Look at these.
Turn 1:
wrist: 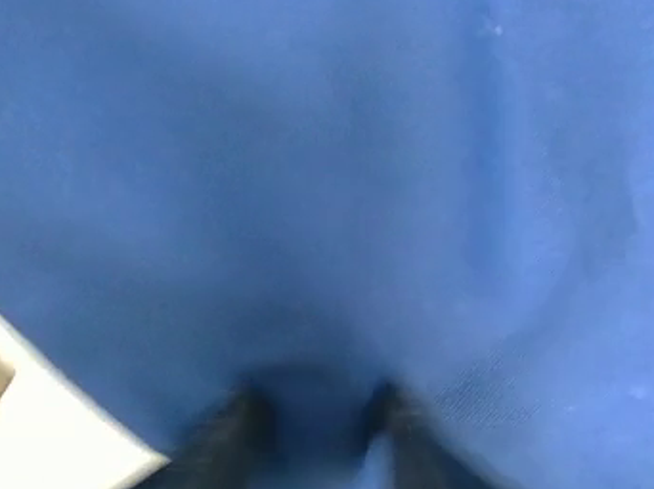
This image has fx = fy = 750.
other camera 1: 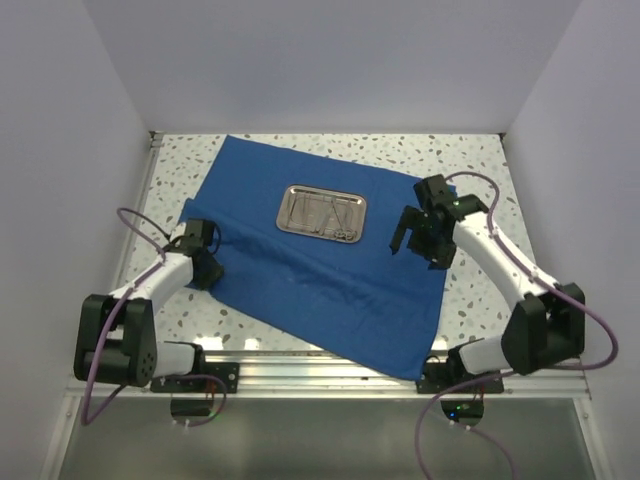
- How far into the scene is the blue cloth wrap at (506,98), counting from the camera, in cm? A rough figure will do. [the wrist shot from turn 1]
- 13 cm
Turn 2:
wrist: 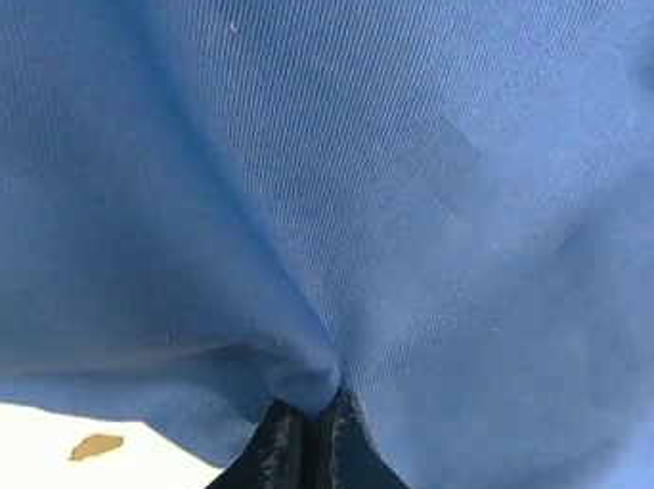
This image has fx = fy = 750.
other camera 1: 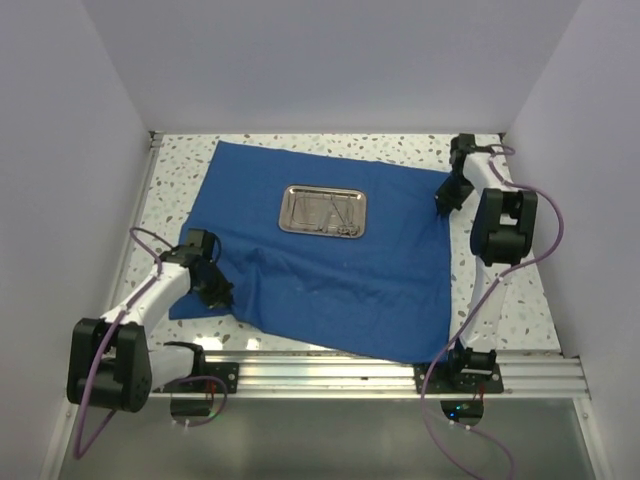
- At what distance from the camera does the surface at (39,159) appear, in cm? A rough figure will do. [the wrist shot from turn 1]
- 12 cm
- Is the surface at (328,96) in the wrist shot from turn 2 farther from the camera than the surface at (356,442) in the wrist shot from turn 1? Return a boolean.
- False
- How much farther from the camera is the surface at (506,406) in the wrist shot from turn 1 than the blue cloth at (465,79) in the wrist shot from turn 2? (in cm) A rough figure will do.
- 3 cm
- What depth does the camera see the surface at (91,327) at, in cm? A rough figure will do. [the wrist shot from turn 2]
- 14 cm
